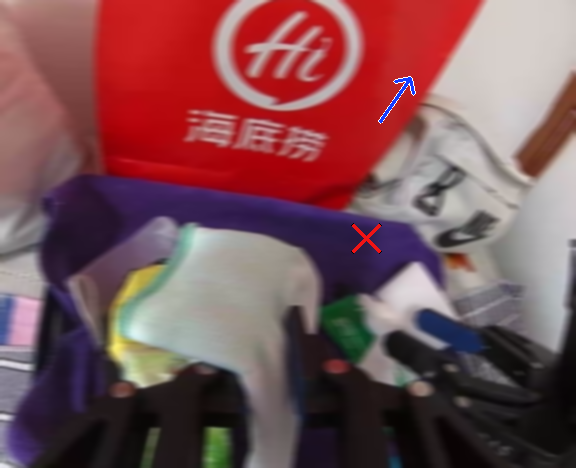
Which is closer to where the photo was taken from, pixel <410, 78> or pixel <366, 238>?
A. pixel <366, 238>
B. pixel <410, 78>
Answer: B
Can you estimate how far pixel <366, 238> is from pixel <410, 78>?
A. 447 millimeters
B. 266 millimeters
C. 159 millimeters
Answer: C
